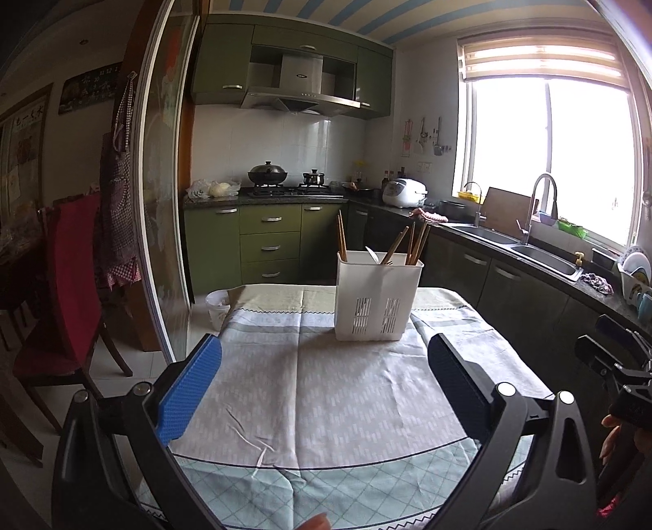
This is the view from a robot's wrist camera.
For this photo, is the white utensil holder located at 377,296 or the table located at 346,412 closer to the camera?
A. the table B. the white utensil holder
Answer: A
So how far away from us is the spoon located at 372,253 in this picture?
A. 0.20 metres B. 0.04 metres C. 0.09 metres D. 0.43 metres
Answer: D
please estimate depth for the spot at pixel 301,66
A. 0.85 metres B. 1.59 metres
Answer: B
